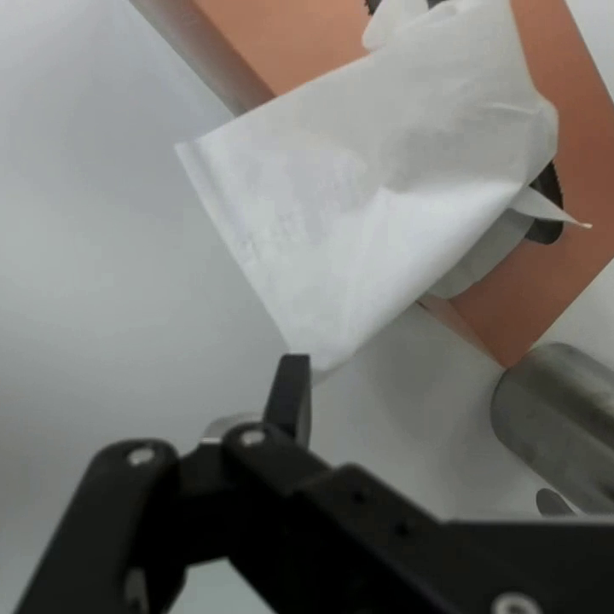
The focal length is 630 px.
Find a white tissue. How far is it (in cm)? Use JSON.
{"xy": [368, 204], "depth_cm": 17.3}
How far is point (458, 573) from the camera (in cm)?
7.4
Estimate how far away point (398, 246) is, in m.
0.175
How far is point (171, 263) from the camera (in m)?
0.344
